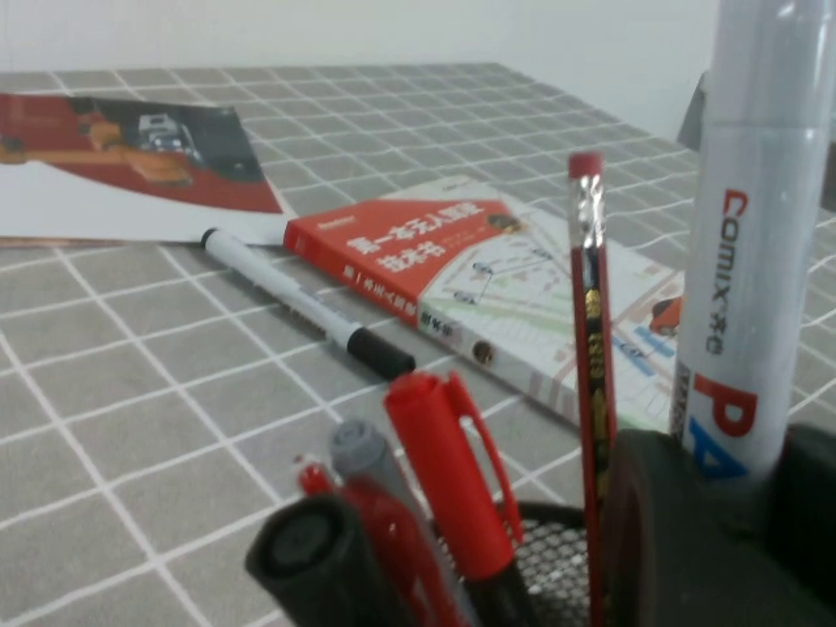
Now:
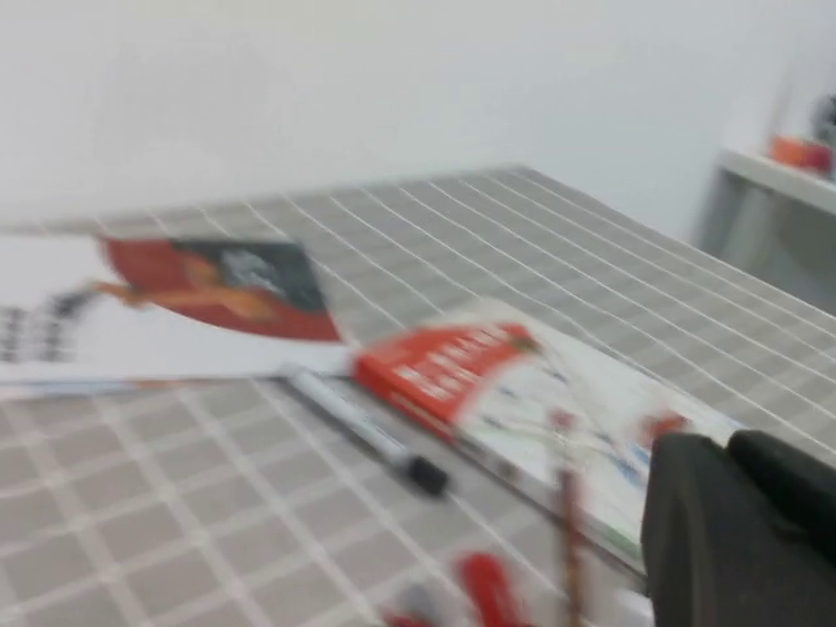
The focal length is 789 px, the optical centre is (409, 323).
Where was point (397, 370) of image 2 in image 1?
[345, 241]
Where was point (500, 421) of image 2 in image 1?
[475, 297]
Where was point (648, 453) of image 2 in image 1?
[662, 342]
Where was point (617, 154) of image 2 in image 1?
[595, 61]
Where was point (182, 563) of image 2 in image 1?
[36, 450]
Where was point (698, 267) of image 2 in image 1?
[692, 165]
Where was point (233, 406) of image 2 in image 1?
[129, 273]
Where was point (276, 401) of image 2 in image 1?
[186, 268]
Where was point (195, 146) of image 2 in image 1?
out of view
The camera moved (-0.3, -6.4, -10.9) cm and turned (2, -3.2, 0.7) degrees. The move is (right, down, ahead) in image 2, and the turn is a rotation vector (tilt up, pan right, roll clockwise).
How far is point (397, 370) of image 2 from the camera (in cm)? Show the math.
Same point in image 1: (345, 241)
Lens distortion: small
With the camera's turn undone = (345, 241) rotated by (-2, 3.2, -0.7) degrees = (389, 269)
Parallax in y = 269 - 370 = -101 px
Pixels from centre = 269 - 323 = -54 px
Depth = (focal length * move down - pixels from centre * move ahead) / parallax = (789 * (-6.4) - (-54) * (-10.9)) / (-101) = (-5049.6 - 588.6) / (-101) = -5638.2 / (-101) = 55.8 cm
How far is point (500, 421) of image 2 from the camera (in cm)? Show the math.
Same point in image 1: (475, 297)
Lens distortion: small
With the camera's turn undone = (475, 297) rotated by (-2, 3.2, -0.7) degrees = (519, 323)
Parallax in y = 323 - 421 = -98 px
Pixels from centre = 323 - 323 = 0 px
Depth = (focal length * move down - pixels from centre * move ahead) / parallax = (789 * (-6.4) - 0 * (-10.9)) / (-98) = (-5049.6 - 0) / (-98) = -5049.6 / (-98) = 51.5 cm
